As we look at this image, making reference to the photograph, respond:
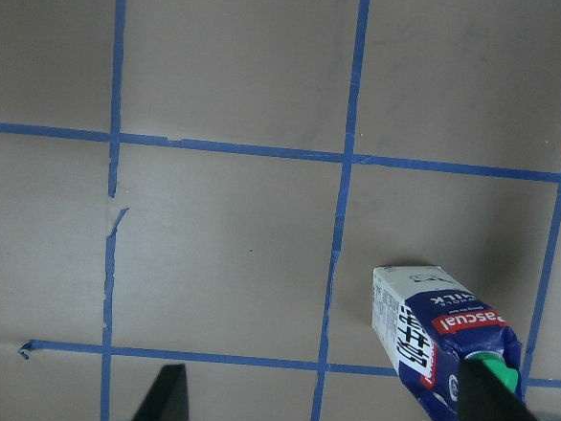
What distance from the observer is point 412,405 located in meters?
0.515

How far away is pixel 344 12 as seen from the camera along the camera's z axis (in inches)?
17.53

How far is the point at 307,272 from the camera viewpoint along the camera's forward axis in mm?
489

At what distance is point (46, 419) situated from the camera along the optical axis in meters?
0.516

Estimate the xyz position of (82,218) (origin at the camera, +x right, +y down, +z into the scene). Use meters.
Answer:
(-0.211, 0.009, 0.478)

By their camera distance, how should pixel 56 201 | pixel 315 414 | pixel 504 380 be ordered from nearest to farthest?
pixel 504 380
pixel 56 201
pixel 315 414

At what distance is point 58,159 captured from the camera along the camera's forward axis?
468mm

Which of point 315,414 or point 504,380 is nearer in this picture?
point 504,380

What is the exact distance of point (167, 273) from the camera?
1.601 ft

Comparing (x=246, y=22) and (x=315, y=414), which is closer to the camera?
(x=246, y=22)

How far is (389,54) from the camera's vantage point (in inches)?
17.79

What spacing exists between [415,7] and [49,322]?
0.514m

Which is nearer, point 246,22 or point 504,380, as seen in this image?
point 504,380

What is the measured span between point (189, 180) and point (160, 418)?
1.219ft

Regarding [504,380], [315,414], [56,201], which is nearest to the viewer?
[504,380]

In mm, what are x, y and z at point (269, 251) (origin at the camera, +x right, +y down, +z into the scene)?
(-12, 44, 484)

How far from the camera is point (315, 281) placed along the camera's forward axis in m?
0.490

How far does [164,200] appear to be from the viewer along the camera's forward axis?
47.5 cm

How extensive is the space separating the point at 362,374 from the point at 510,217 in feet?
0.788

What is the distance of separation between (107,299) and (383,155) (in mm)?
338

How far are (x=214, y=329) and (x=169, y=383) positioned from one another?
37.9 cm

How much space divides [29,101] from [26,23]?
3.03 inches

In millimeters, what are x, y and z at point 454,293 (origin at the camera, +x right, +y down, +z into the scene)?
(146, 69, 371)
